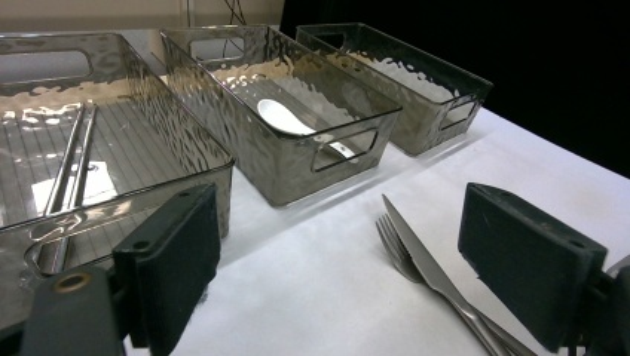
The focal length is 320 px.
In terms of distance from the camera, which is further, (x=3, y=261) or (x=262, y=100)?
(x=262, y=100)

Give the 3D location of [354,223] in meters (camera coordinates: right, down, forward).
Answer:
(0.037, 0.042, 0.301)

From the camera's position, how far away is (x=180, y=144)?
29.7 centimetres

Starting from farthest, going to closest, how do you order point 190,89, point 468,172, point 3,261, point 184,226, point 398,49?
point 398,49, point 468,172, point 190,89, point 3,261, point 184,226

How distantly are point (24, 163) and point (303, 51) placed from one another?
32.2cm

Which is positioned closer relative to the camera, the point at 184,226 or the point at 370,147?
the point at 184,226

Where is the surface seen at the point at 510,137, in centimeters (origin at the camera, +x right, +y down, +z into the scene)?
(30.8, -6.5, 50.5)

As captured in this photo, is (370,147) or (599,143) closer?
(370,147)

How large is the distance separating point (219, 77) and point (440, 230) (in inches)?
14.13

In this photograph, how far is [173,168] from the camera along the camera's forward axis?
30.7cm

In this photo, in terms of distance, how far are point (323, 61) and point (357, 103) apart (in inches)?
2.98

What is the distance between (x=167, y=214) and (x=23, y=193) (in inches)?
10.45

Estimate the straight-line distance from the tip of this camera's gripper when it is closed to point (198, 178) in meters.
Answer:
0.121

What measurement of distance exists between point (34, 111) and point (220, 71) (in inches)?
8.65

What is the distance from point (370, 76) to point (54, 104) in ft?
1.195

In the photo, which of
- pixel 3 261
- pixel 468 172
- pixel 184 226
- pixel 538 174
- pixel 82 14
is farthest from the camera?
pixel 82 14

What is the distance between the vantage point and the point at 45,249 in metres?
0.215

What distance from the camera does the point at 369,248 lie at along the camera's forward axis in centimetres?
28.0

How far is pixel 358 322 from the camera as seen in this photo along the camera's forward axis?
227 mm

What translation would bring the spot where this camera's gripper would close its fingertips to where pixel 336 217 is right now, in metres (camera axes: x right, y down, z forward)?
(0.010, 0.029, 0.188)

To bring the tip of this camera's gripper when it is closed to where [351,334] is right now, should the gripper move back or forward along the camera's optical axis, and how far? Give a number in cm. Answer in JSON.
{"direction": "forward", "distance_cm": 10.6}

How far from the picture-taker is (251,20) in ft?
3.114

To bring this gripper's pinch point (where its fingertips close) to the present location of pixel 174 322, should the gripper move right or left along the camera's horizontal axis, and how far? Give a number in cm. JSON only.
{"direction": "left", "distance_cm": 4.0}

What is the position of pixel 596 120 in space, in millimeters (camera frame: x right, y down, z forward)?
(559, -114, 634)

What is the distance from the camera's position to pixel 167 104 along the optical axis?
0.294 meters

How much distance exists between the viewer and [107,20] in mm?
720

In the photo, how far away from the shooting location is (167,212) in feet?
0.256
